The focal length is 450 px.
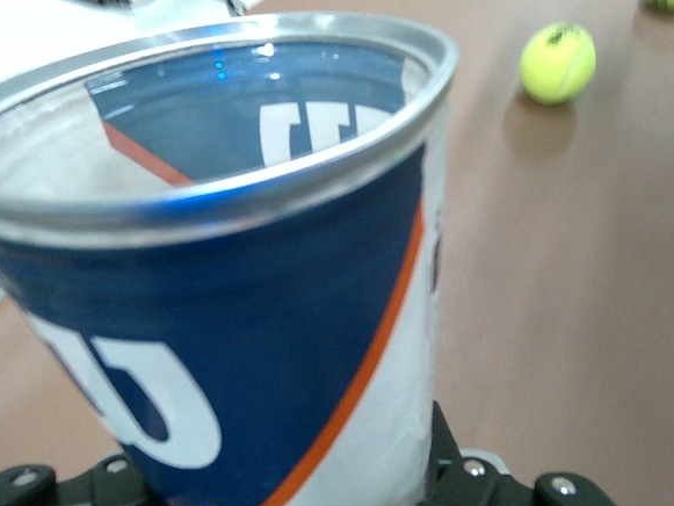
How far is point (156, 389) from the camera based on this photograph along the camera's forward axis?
0.251ft

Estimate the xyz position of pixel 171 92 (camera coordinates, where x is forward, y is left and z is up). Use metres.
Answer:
(0.130, 0.048, 0.046)

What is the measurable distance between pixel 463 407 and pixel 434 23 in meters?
0.46

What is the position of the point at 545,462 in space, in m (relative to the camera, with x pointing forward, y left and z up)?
(0.282, -0.134, -0.135)

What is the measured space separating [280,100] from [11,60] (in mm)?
678

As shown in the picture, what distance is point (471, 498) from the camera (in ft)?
0.32

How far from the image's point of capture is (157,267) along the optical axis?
0.206ft

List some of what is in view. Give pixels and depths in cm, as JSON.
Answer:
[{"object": "can", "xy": [234, 318], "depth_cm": 7.1}]

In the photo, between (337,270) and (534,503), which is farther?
(534,503)

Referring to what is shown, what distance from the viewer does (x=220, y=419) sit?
0.263 feet

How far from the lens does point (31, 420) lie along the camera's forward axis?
1.072 feet

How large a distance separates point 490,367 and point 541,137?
0.24 metres

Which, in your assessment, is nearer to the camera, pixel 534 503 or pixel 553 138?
pixel 534 503

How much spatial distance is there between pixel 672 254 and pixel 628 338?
8.9cm

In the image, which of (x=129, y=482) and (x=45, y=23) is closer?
(x=129, y=482)

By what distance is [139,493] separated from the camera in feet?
0.31

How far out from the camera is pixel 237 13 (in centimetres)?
60.2

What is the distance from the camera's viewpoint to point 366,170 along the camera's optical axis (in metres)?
0.07
